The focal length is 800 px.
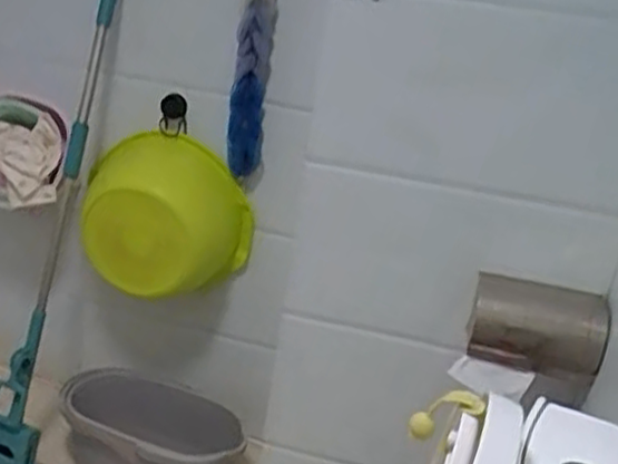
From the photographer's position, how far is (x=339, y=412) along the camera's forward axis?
1642mm

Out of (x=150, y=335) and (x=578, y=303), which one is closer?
(x=578, y=303)

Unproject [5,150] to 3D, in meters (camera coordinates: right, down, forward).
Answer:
(-0.683, -0.184, 1.782)

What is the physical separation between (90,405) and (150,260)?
49.4cm

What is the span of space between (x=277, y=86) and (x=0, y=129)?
2.200ft

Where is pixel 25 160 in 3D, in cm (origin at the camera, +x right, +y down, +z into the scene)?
(-62.9, -15.9, 175.8)

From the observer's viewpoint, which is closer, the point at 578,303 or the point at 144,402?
the point at 578,303

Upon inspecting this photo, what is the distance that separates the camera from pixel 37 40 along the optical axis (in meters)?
1.754

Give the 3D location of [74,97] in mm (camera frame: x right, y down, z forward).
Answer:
(-514, -293, 1740)

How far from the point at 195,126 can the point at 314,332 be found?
51.6 centimetres

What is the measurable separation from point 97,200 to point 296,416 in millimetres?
674

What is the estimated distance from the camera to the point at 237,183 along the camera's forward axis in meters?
1.790

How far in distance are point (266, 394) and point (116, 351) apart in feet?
1.448

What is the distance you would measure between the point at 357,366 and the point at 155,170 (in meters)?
0.622

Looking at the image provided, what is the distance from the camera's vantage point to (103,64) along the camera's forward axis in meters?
1.705

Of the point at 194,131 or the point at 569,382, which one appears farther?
the point at 194,131

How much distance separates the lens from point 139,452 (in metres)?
1.632

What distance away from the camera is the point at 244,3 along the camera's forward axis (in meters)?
1.585

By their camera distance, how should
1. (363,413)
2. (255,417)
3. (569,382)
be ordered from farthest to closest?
(255,417) > (363,413) > (569,382)

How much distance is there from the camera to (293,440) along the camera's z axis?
1717 mm

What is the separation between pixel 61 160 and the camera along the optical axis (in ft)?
5.715

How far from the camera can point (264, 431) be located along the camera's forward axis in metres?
1.758

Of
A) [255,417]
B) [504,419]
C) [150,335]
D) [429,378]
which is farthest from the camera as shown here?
[150,335]
